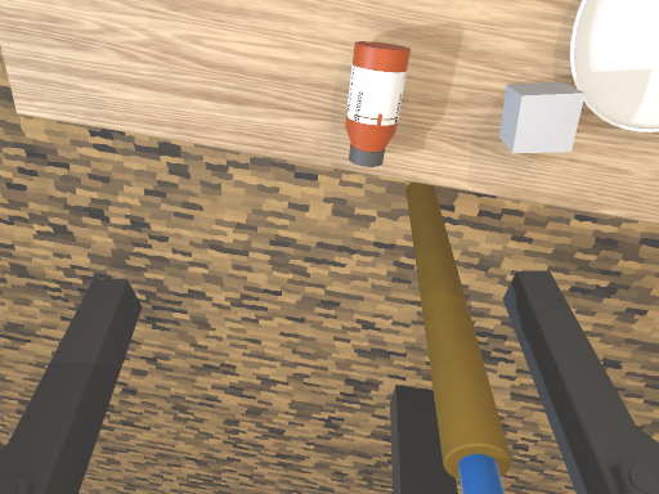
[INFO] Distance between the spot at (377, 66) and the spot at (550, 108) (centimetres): 13.1
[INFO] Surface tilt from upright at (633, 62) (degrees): 90
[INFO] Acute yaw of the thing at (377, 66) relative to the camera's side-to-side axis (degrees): 84
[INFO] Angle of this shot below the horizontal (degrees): 58
